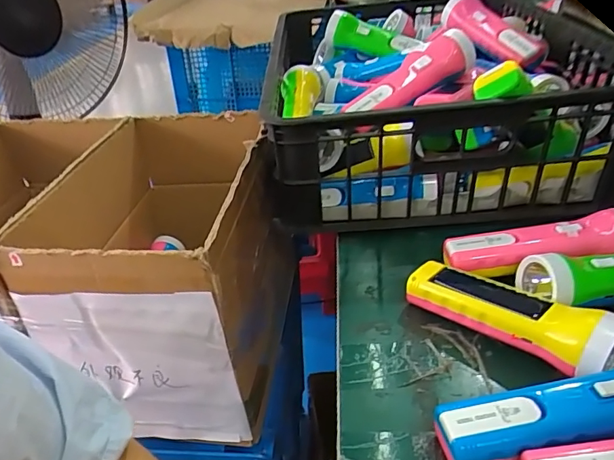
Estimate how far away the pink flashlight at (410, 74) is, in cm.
57.0
